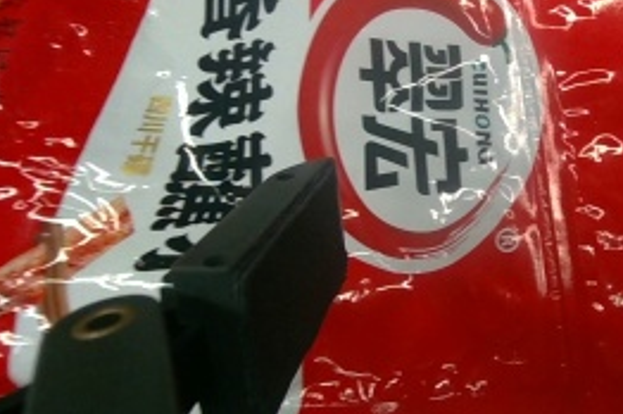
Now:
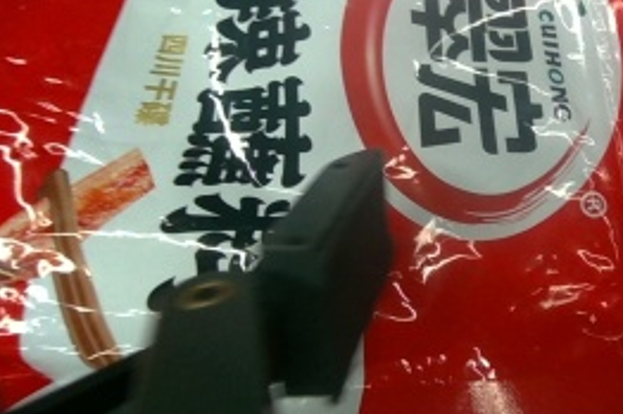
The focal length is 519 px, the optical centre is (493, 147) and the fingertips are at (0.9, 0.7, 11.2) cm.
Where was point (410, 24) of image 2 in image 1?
[359, 81]
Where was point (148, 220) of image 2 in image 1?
[125, 260]
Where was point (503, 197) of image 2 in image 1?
[431, 235]
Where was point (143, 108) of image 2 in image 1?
[129, 161]
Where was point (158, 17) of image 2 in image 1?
[147, 82]
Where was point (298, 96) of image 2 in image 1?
[261, 149]
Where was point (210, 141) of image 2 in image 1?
[184, 188]
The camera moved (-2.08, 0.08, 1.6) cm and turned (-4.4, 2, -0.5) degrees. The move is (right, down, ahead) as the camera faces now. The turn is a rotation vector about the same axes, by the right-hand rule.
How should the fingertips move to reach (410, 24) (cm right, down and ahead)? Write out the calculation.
Match in image 1: (359, 81)
Lens distortion: small
With the camera's turn undone = (359, 81) rotated by (4.4, -2, 0.5) degrees = (338, 38)
Parallax in x = 338 - 410 = -72 px
Pixels from centre = 338 - 493 = -155 px
Depth = (focal length · move right - pixels from centre · move ahead) / parallax = (519 · (-2.08) - (-155) · 1.6) / (-72) = (-1079.52 - (-248)) / (-72) = -831.52 / (-72) = 11.5 cm
Right of the camera = (x - centre x) · depth / focal length = (410 - 493) · 11.5 / 519 = -1.8 cm
Down from the camera = (y - centre y) · depth / focal length = (24 - 147) · 11.5 / 519 = -2.7 cm
From the fingertips = (right, down, depth) - fingertips = (-1.8, -2.7, 11.5) - (0.9, 0.7, 11.2) = (-2.7, -3.4, 0.3) cm
Between the fingers? no
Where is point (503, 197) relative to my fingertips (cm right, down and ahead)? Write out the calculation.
Match in image 1: (431, 235)
Lens distortion: small
With the camera's turn undone = (431, 235) rotated by (4.4, -2, 0.5) degrees = (413, 194)
Parallax in x = 413 - 503 = -90 px
Pixels from centre = 413 - 493 = -80 px
Depth = (focal length · move right - pixels from centre · move ahead) / parallax = (519 · (-2.08) - (-80) · 1.6) / (-90) = (-1079.52 - (-128)) / (-90) = -951.52 / (-90) = 10.6 cm
Right of the camera = (x - centre x) · depth / focal length = (503 - 493) · 10.6 / 519 = 0.2 cm
Down from the camera = (y - centre y) · depth / focal length = (197 - 147) · 10.6 / 519 = 1.0 cm
From the fingertips = (right, down, depth) - fingertips = (0.2, 1.0, 10.6) - (0.9, 0.7, 11.2) = (-0.7, 0.3, -0.6) cm
Between the fingers? yes
